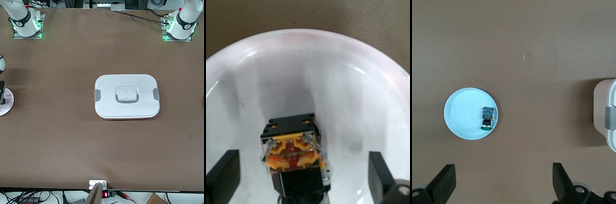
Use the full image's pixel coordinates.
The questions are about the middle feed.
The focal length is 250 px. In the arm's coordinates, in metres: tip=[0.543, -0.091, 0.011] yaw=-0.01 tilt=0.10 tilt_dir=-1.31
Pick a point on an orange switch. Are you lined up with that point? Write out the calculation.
Orange switch: at (296, 163)
Spot straight below the gripper: (306, 159)
Error right in the image ≈ -0.005 m
Error up in the image ≈ 0.009 m
Image right, in the arm's axes = (cos(yaw), sin(yaw)) = (cos(-0.01), sin(-0.01)) = (1.000, -0.010)
Image up, in the arm's axes = (-sin(yaw), cos(yaw)) = (0.010, 1.000)
Move = error right × image right + error up × image up = -0.005 × (1.000, -0.010) + 0.009 × (0.010, 1.000) = (-0.005, 0.009) m
Target = tip + move = (0.543, -0.091) + (-0.005, 0.009) = (0.538, -0.082) m
Length of the move = √((-0.005)² + 0.009²) = 0.010 m
Lined up (within 0.02 m)? 0.010 < 0.02, so yes
